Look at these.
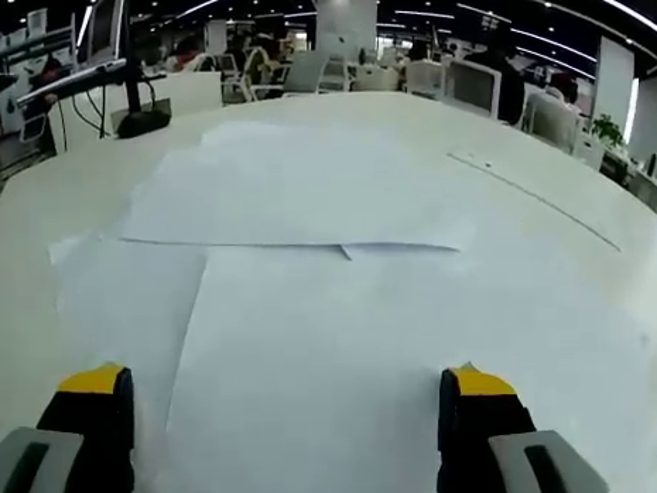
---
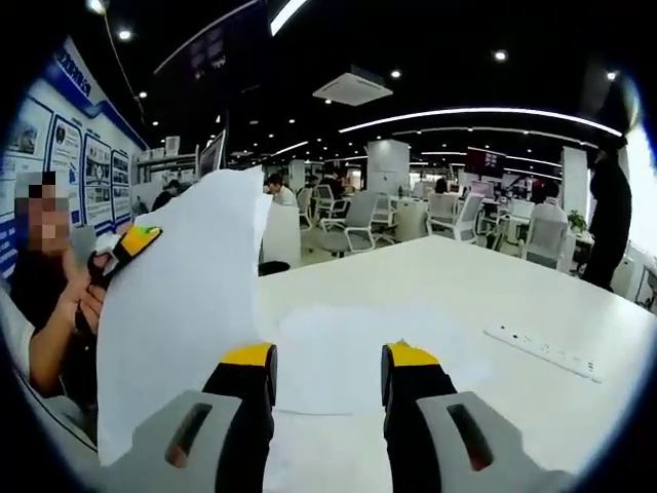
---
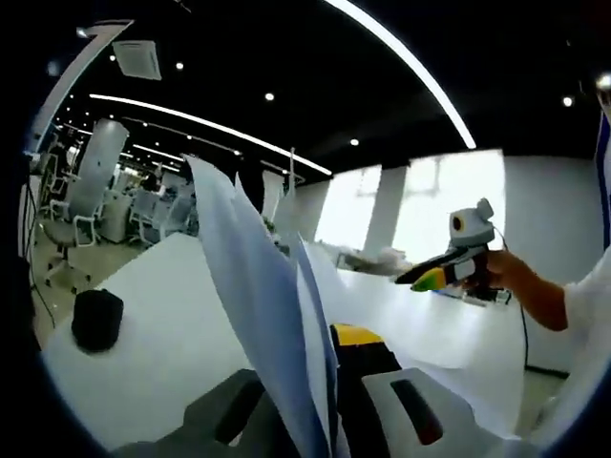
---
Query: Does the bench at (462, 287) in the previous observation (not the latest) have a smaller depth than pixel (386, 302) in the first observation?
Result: no
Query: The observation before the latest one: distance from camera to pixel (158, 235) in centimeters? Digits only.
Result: 16.4
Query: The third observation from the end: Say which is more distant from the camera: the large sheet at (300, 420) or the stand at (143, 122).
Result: stand
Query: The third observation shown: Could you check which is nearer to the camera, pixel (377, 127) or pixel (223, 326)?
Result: pixel (223, 326)
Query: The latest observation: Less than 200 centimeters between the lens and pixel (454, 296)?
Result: yes
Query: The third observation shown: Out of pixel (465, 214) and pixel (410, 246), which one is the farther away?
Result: pixel (410, 246)
